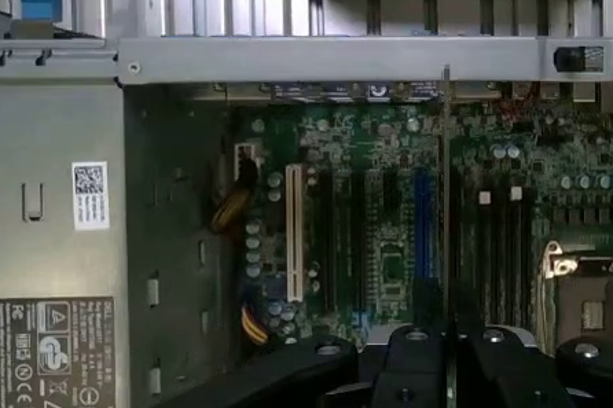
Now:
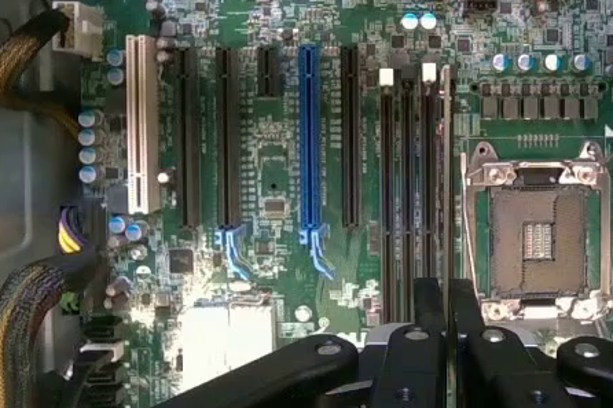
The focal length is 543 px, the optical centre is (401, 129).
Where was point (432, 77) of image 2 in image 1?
[518, 198]
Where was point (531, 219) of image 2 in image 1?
[588, 298]
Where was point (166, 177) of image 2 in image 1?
[315, 273]
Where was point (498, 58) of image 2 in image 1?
[565, 179]
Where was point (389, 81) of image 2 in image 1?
[488, 201]
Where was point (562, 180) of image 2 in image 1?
[612, 269]
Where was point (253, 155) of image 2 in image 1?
[377, 253]
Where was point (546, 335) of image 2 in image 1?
hidden
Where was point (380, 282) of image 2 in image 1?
hidden
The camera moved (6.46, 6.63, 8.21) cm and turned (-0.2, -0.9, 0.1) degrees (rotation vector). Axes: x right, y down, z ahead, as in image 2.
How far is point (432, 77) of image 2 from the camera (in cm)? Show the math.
Same point in image 1: (518, 198)
Lens distortion: small
Corrected for the turn = (518, 198) rotated by (0.2, 0.9, -0.1) degrees = (527, 196)
Shift in y = 196 − 77 = 119 px
Pixels from centre = 196 − 129 = 67 px
Depth = (focal length × move down − pixels from centre × move ahead) ÷ shift = (543 × 6.63 − 67 × 8.21) ÷ 119 = (3600.09 − 550.07) ÷ 119 = 3050.02 ÷ 119 = 25.6 cm
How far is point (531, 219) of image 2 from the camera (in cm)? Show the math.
Same point in image 1: (588, 298)
Lens distortion: small
Corrected for the turn = (588, 298) rotated by (0.2, 0.9, -0.1) degrees = (598, 297)
Shift in y = 297 − 219 = 78 px
Pixels from centre = 297 − 129 = 168 px
Depth = (focal length × move down − pixels from centre × move ahead) ÷ shift = (543 × 6.63 − 168 × 8.21) ÷ 78 = (3600.09 − 1379.28) ÷ 78 = 2220.81 ÷ 78 = 28.5 cm
